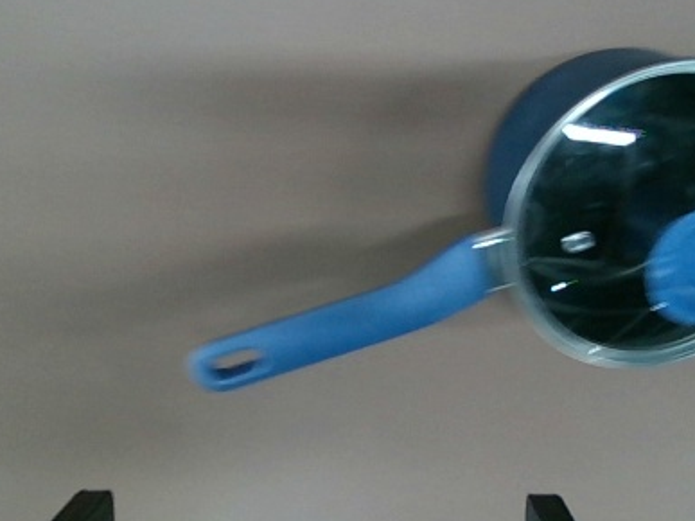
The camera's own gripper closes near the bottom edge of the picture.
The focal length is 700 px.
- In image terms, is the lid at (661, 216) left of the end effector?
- No
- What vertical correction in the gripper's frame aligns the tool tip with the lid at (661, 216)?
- The up/down move of the end effector in its own frame that lines it up with the lid at (661, 216) is 5.9 cm up.
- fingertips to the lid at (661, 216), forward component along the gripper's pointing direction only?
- The fingertips would draw even with the lid at (661, 216) after a forward move of 19.1 cm.
